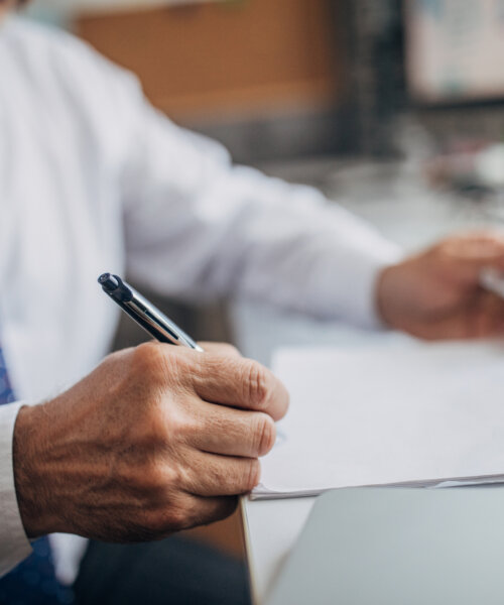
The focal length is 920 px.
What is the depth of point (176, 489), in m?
0.419
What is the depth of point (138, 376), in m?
0.425
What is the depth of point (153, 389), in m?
0.422
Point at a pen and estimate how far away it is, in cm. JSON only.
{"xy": [144, 313], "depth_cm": 43.7}
